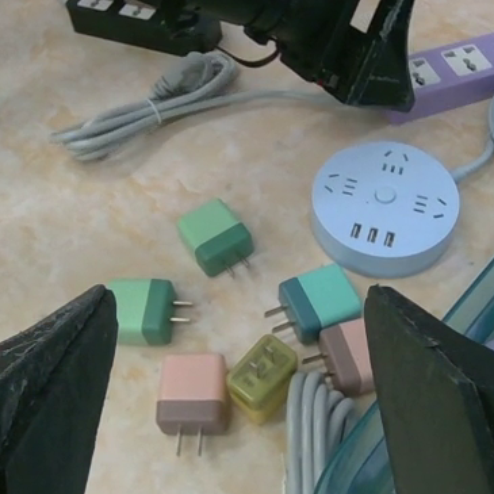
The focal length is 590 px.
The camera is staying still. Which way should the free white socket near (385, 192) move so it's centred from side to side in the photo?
Left.

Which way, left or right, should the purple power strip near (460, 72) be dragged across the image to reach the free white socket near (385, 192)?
Left.

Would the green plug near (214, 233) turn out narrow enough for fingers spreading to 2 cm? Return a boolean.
False

